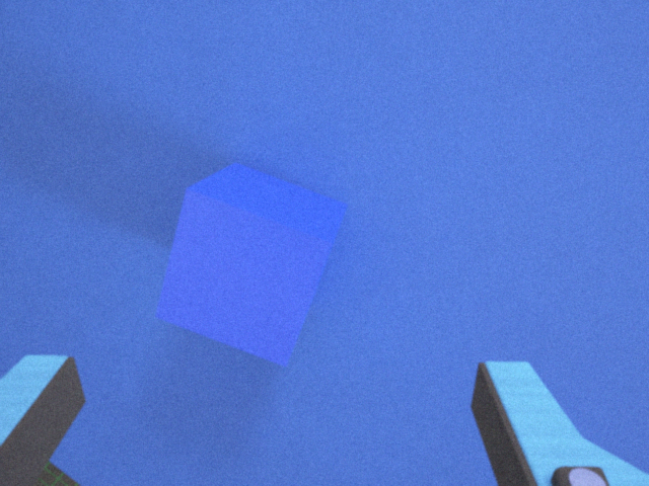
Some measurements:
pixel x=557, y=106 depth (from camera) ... 16.1 cm
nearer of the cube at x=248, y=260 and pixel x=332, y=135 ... The cube at x=248, y=260
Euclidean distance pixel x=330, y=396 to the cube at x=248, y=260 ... 9.3 cm
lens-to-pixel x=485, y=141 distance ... 16.8 cm
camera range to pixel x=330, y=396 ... 21.1 cm
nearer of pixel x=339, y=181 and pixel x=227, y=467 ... Pixel x=339, y=181
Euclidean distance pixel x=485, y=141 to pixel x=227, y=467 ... 18.7 cm
